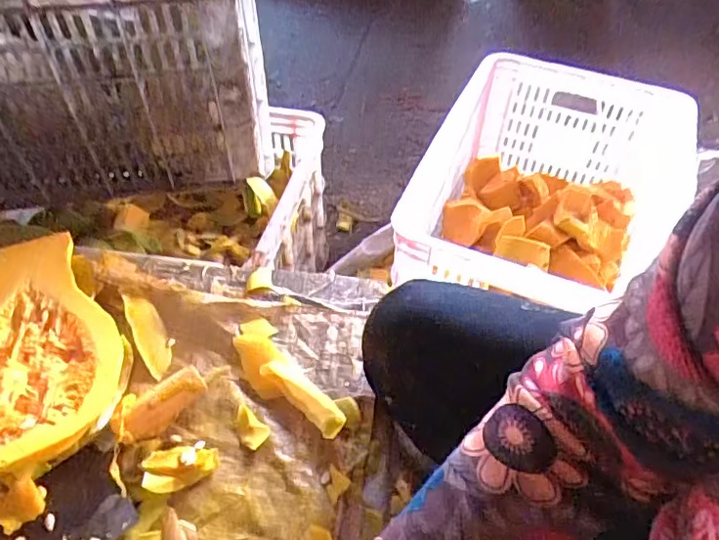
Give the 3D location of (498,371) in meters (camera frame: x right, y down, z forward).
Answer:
(0.114, 0.083, 0.455)

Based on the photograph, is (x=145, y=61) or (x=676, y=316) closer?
(x=676, y=316)

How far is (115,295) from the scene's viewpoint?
599 mm

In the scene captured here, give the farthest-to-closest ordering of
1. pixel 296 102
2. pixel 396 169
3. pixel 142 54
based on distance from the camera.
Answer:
1. pixel 296 102
2. pixel 396 169
3. pixel 142 54

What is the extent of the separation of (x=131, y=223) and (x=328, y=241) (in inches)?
15.51

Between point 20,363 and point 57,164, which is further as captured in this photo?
point 57,164

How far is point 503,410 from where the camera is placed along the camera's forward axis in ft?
1.009

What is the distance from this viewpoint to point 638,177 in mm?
1030

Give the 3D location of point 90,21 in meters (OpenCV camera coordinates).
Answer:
(-0.273, -0.252, 0.567)

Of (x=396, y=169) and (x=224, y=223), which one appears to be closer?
(x=224, y=223)

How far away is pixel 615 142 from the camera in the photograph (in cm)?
101.4

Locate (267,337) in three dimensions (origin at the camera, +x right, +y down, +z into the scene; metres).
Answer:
(-0.095, 0.069, 0.572)

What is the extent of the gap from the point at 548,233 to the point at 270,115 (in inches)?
19.67

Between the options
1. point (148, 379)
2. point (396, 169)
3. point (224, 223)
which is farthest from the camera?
point (396, 169)

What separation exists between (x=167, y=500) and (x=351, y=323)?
0.237 metres

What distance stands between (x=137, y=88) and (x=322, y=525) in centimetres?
50.6

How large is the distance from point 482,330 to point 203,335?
291 mm

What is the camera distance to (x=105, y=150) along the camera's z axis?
2.309 feet

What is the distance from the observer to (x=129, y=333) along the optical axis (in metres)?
0.573

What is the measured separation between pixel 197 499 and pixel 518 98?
35.00 inches

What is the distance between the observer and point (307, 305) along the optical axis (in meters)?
0.604

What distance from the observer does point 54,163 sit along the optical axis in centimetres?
70.5

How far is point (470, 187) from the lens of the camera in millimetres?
1107
